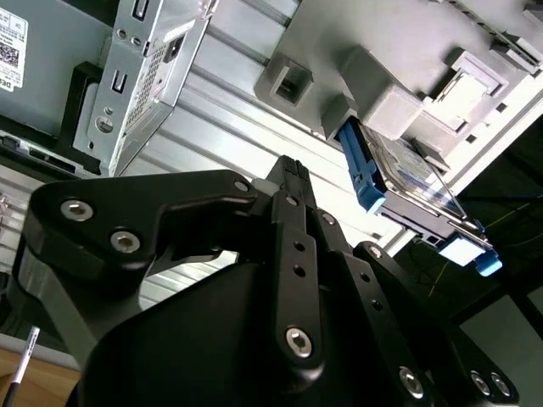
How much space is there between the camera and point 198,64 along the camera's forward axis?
322 mm

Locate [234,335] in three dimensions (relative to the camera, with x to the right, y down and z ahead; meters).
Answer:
(-0.007, 0.027, 0.069)

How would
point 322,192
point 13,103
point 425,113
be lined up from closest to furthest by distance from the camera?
point 13,103, point 425,113, point 322,192

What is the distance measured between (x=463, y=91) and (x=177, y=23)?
26.3 centimetres

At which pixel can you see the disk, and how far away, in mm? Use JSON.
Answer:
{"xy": [407, 182], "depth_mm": 243}

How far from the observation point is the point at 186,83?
1.092ft

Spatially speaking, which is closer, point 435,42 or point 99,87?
point 99,87

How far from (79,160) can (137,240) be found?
0.498ft

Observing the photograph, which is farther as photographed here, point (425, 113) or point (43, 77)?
point (425, 113)

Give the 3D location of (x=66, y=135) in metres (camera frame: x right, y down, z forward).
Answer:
(-0.114, -0.037, 0.186)

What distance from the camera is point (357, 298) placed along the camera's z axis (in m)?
0.086

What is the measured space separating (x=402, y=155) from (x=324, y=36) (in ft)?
0.419

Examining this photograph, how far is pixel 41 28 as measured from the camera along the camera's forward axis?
0.547 feet

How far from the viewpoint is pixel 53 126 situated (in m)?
0.195

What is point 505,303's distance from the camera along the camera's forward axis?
5.005 ft

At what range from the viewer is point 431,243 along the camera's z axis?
0.242m

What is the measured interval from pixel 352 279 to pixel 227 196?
0.045m

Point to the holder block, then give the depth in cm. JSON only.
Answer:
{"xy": [381, 94], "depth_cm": 19.4}

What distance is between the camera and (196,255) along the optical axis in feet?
0.353
